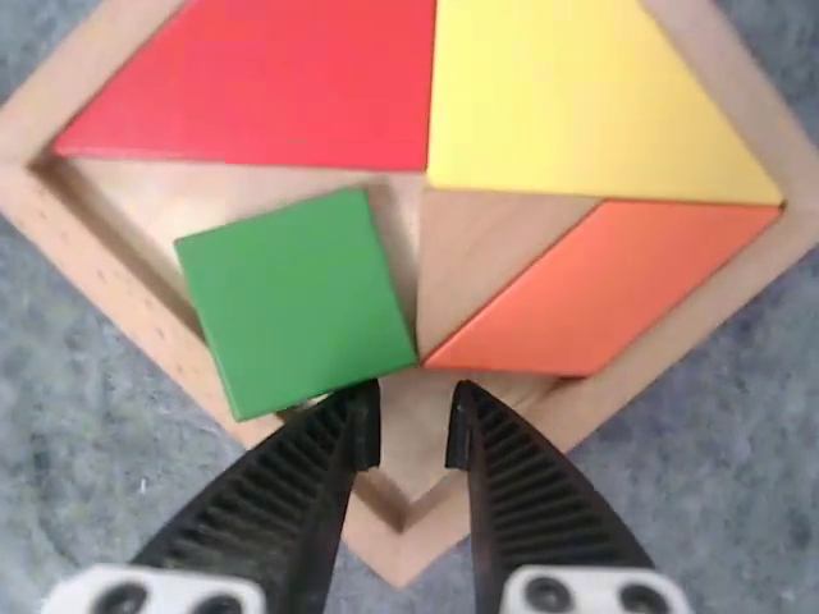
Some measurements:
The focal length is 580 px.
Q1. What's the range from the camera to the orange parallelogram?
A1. Approx. 12 cm.

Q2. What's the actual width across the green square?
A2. Approx. 4 cm.

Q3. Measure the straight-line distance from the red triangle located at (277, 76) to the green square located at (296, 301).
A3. Approx. 4 cm.

